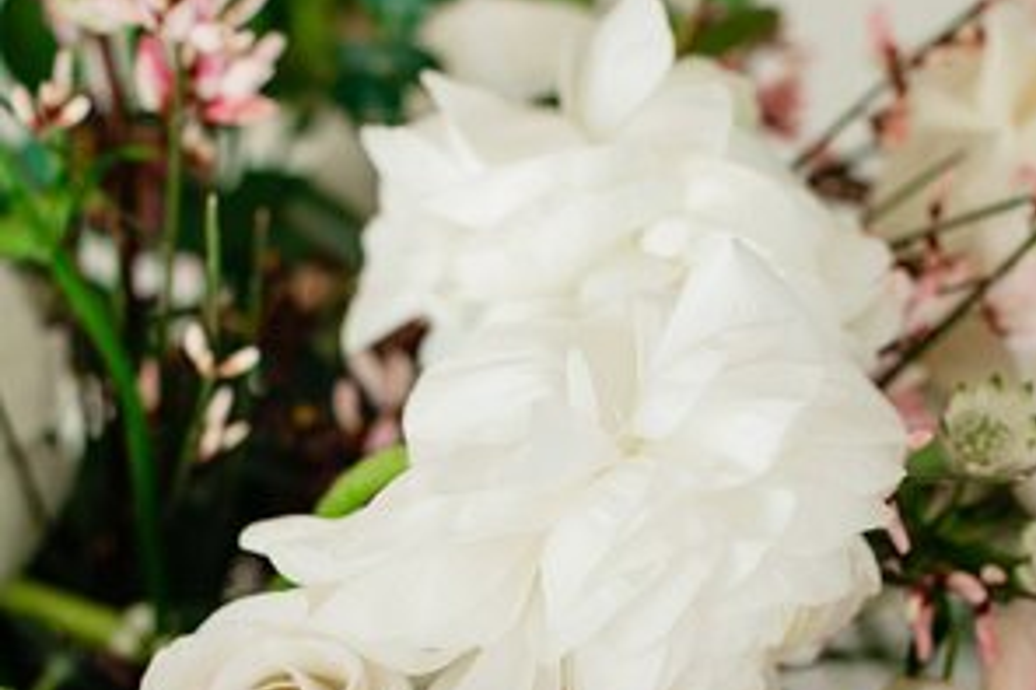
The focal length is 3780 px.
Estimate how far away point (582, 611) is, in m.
0.45
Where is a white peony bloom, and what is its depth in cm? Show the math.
Position in the image: (610, 530)
Edges: (400, 670), (855, 369)
Span in pixels = √((855 - 400)² + (670 - 369)²) = 546 px
Physical span ≈ 6.6 cm
Distance = focal length · physical span / span in pixels = 3780 · 6.6 / 546 = 45.7 cm
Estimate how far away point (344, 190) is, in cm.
67.3
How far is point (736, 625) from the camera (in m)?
0.46
